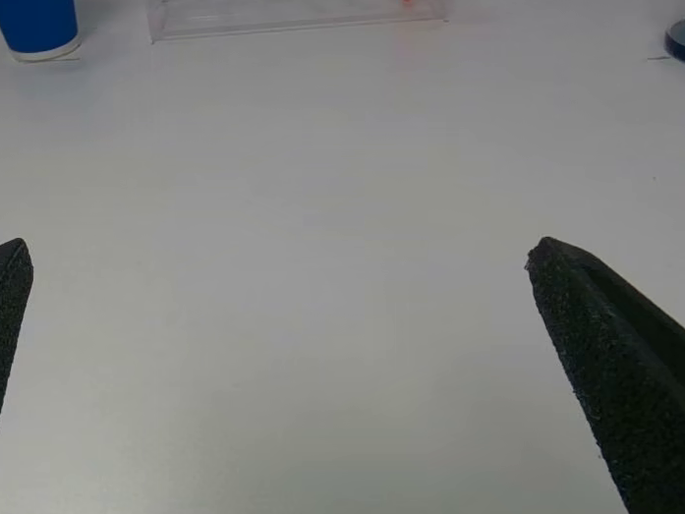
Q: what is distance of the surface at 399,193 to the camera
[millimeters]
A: roughly 359 millimeters
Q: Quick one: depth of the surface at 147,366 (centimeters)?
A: roughly 26.1 centimeters
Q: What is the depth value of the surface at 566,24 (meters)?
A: roughly 0.534 meters
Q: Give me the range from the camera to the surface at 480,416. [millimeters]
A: roughly 252 millimeters
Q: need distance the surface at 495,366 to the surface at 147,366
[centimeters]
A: roughly 14.4 centimeters
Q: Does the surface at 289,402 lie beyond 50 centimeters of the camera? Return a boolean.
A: false
